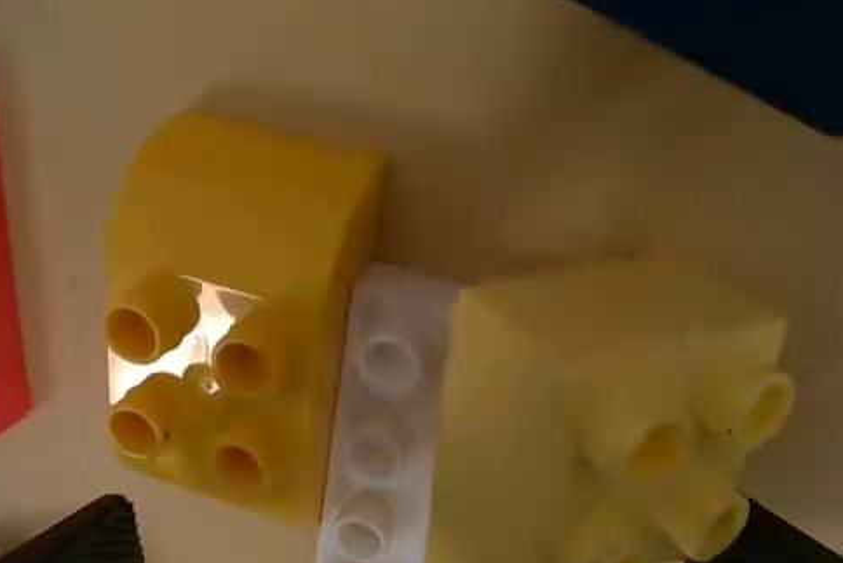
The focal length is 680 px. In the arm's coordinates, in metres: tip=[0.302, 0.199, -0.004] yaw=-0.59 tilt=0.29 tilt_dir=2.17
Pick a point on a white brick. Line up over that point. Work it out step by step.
White brick: pixel (382, 459)
Spot straight below the gripper: (426, 501)
Offset right in the image ≈ -0.007 m
Offset up in the image ≈ 0.006 m
Image right, in the arm's axes = (cos(yaw), sin(yaw)) = (cos(-0.59), sin(-0.59)) = (0.831, -0.556)
Image up, in the arm's axes = (-sin(yaw), cos(yaw)) = (0.556, 0.831)
Move = offset right * image right + offset up * image up = -0.007 * (0.831, -0.556) + 0.006 * (0.556, 0.831) = (-0.002, 0.009) m
Target = tip + move = (0.302, 0.199) + (-0.002, 0.009) = (0.300, 0.208) m
Length of the move = sqrt((-0.002)^2 + 0.009^2) = 0.009 m
Lined up before the move (within 0.02 m)? 0.009 < 0.02, so yes
